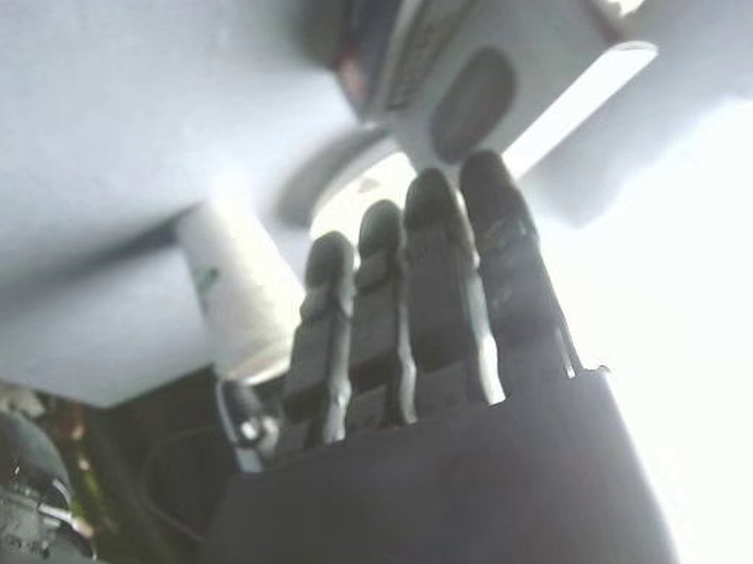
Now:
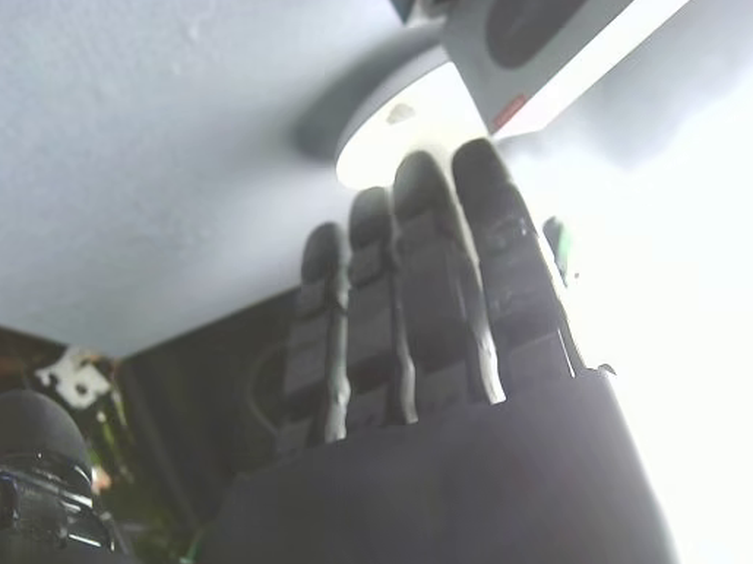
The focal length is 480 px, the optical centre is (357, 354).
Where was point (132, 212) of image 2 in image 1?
[124, 276]
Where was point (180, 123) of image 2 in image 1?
[171, 202]
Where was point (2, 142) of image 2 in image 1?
[13, 222]
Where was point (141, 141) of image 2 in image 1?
[136, 217]
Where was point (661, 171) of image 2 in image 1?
[603, 231]
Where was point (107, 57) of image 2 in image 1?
[110, 153]
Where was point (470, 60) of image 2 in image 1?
[416, 151]
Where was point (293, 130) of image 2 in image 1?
[272, 205]
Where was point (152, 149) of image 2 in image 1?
[146, 223]
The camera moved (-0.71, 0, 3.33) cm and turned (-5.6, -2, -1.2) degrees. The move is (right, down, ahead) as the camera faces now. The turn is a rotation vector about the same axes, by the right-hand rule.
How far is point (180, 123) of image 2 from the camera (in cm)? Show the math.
In image 1: (171, 202)
Lens distortion: small
Corrected for the turn = (171, 202) rotated by (5.6, 2, 1.2) degrees = (187, 147)
Shift in y = 147 − 123 = 24 px
Pixels from centre = 147 − 354 = -207 px
Depth = (focal length × move down − pixels from centre × move ahead) ÷ shift = (480 × 0 − (-207) × 3.33) ÷ 24 = (0 − (-689.31)) ÷ 24 = 689.31 ÷ 24 = 28.7 cm
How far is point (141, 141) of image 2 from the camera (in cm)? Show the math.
In image 1: (136, 217)
Lens distortion: small
Corrected for the turn = (136, 217) rotated by (5.6, 2, 1.2) degrees = (152, 163)
Shift in y = 163 − 141 = 22 px
Pixels from centre = 163 − 354 = -191 px
Depth = (focal length × move down − pixels from centre × move ahead) ÷ shift = (480 × 0 − (-191) × 3.33) ÷ 22 = (0 − (-636.03)) ÷ 22 = 636.03 ÷ 22 = 28.9 cm
